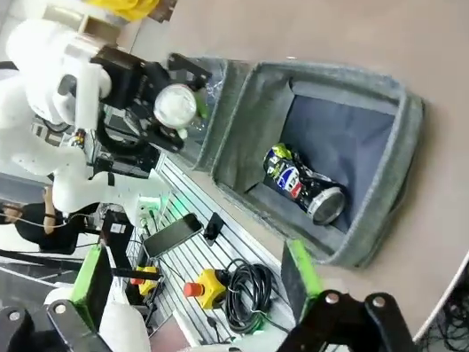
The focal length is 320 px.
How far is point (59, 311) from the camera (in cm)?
8.9
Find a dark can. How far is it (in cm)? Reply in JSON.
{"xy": [320, 196], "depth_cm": 36.7}
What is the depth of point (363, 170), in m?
0.37
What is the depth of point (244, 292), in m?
0.69
